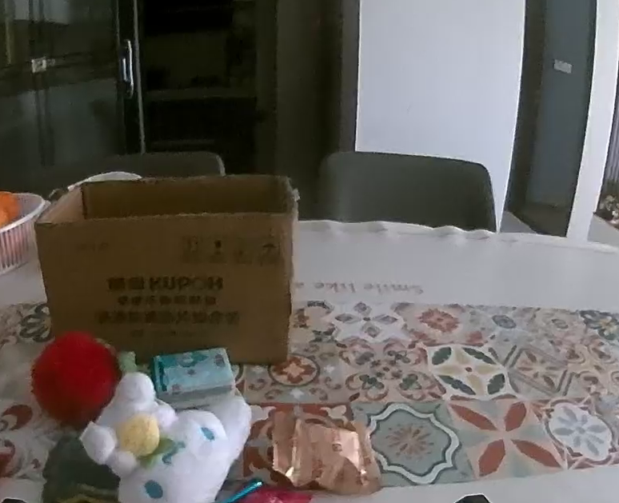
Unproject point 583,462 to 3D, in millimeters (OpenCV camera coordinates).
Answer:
(253, 170, 364)

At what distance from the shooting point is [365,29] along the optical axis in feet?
4.981

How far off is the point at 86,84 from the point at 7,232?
3.820 feet

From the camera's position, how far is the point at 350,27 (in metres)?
1.509

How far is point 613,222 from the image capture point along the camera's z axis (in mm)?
2445

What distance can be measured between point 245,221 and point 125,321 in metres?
0.149

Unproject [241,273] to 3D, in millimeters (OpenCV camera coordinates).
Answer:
(-58, 18, 423)

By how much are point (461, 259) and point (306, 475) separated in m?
0.527

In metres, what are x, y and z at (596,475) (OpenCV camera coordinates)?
(0.261, 0.176, 0.348)

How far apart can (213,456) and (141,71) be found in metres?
1.649

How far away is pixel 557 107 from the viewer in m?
3.010

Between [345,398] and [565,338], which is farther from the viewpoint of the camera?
[565,338]

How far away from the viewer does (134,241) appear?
1.316 ft

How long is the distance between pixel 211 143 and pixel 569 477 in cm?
168.9

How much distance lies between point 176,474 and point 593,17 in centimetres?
338.3

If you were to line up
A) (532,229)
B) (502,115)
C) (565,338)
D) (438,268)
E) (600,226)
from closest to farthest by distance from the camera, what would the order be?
(565,338)
(438,268)
(502,115)
(600,226)
(532,229)

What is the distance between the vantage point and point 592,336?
22.68 inches

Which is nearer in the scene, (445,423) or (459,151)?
(445,423)

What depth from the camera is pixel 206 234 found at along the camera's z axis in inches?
16.00

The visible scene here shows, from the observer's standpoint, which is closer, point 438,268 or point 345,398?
point 345,398

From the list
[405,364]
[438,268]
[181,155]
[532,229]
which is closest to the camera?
[405,364]

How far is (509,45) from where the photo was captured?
1575 millimetres

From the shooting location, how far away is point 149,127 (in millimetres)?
1732
